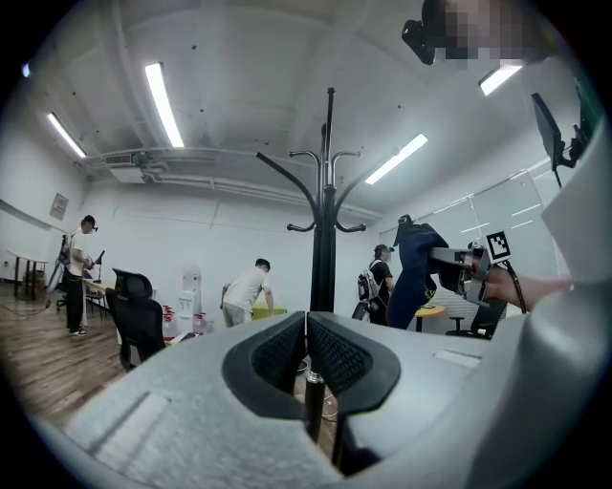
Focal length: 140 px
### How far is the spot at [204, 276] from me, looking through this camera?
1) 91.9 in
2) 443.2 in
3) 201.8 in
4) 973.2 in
1

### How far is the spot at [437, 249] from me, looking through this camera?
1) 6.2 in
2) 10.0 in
2

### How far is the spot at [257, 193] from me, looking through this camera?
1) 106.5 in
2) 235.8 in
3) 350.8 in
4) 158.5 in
1

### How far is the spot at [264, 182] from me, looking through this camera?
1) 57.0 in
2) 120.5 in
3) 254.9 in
2

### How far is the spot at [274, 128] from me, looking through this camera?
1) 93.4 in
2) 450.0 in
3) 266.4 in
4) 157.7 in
1

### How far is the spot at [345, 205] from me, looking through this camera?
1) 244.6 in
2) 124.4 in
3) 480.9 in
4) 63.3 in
2

